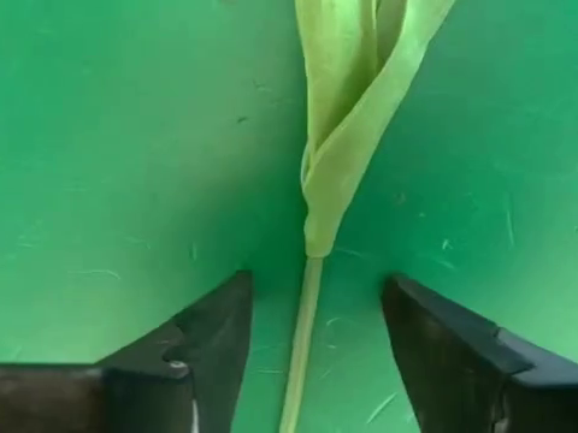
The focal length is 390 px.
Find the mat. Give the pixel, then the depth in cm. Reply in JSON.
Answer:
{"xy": [35, 181], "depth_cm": 9.7}

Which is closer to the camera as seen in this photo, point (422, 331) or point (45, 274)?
point (422, 331)

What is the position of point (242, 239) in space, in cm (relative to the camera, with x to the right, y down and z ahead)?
(-1.2, 0.6, 9.9)

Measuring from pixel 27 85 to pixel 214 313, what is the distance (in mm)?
71

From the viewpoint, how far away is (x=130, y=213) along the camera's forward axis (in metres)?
0.098

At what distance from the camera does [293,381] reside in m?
0.108

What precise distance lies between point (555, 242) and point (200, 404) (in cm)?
9.0

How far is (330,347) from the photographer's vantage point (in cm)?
10.5

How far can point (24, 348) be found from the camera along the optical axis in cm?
10.9

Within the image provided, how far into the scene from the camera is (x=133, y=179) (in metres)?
0.096

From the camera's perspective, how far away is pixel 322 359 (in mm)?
106

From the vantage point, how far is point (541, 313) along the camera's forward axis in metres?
0.101

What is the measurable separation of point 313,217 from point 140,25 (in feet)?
0.193

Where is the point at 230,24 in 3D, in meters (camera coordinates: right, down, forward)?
(-0.013, -0.042, 0.086)

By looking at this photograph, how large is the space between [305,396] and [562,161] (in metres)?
0.089

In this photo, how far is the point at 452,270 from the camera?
0.099 metres
